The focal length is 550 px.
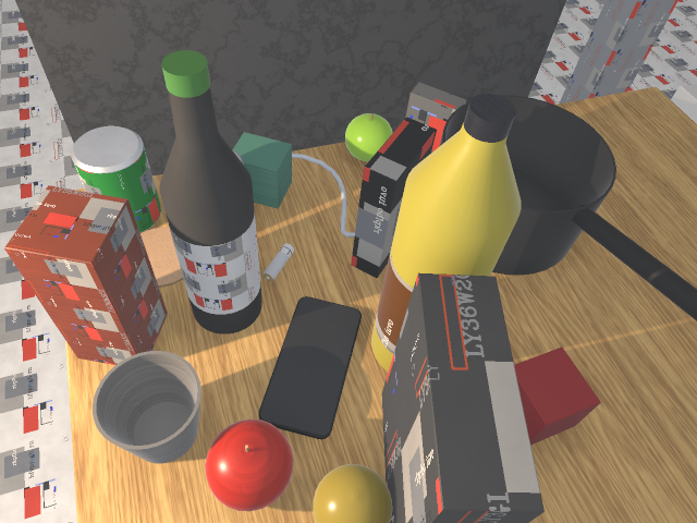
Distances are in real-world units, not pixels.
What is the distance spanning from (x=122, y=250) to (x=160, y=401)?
16.1 cm

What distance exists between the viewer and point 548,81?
250.9 centimetres

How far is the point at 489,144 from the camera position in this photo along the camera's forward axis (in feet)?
1.175

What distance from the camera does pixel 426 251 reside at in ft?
1.358

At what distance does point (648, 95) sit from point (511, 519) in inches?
33.21

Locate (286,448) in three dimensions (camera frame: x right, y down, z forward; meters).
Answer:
(-0.052, 0.159, 0.470)

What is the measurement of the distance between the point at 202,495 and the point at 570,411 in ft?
1.112

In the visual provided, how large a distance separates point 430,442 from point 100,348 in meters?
0.350

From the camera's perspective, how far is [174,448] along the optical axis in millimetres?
471

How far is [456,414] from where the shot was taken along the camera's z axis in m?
0.333

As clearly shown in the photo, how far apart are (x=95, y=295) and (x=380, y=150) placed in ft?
0.958

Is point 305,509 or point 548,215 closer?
point 305,509

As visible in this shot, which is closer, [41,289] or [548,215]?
[41,289]

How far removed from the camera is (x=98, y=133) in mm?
603

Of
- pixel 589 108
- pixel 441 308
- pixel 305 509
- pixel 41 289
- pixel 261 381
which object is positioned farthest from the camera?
pixel 589 108

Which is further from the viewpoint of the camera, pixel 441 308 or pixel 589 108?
pixel 589 108

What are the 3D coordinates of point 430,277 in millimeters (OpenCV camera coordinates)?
(59, 11, 395)

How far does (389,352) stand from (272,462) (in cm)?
16.0

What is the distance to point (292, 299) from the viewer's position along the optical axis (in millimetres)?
623

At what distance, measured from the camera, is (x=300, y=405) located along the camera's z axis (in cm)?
53.9

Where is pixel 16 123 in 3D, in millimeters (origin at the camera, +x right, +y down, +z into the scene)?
(-1243, -516, 2070)

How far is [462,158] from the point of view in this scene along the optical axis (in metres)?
0.370

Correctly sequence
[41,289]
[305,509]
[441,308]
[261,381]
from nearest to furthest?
1. [441,308]
2. [41,289]
3. [305,509]
4. [261,381]
